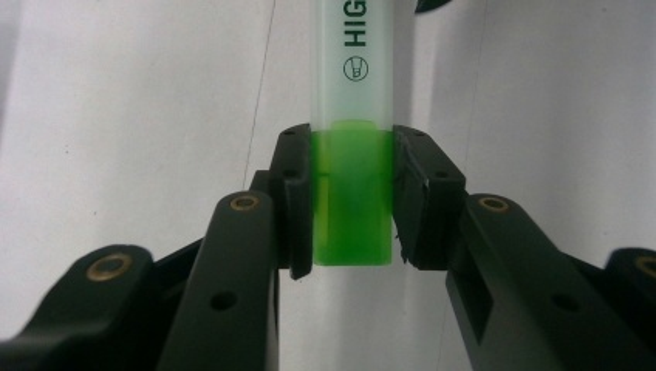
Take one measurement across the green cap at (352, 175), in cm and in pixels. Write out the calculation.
Physical span ≈ 3.9 cm
Edge pixels: (352, 121), (352, 265)
Span in pixels = 265 − 121 = 144 px
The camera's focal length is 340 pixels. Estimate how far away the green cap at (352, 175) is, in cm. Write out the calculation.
Depth = focal length × physical span ÷ span in pixels = 340 × 3.9 ÷ 144 = 9.2 cm
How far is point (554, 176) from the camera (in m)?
0.135
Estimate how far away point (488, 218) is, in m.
0.071
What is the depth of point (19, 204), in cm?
15.9
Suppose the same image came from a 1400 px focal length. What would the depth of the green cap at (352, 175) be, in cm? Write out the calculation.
Depth = focal length × physical span ÷ span in pixels = 1400 × 3.9 ÷ 144 = 37.9 cm
